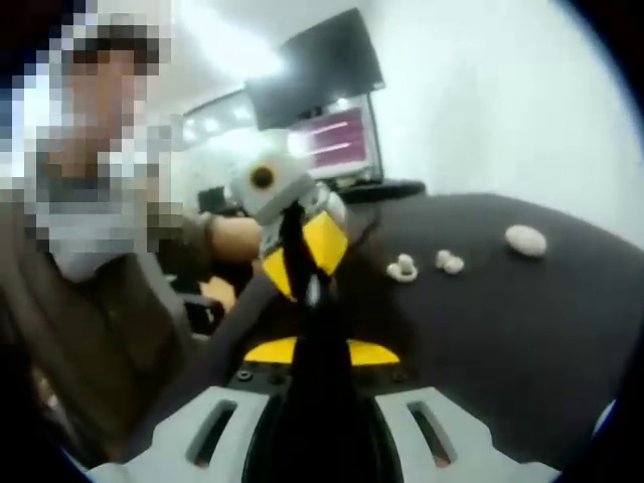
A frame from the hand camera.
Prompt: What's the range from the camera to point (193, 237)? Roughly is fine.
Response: Somewhere near 13 inches.

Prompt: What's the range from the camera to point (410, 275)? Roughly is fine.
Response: Somewhere near 8 inches.

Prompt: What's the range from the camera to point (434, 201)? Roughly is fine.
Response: Somewhere near 22 inches.

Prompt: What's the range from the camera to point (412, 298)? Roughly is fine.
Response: Somewhere near 6 inches.

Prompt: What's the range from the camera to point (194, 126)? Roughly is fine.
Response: Somewhere near 91 inches.

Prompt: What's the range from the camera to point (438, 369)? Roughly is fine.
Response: Somewhere near 4 inches.

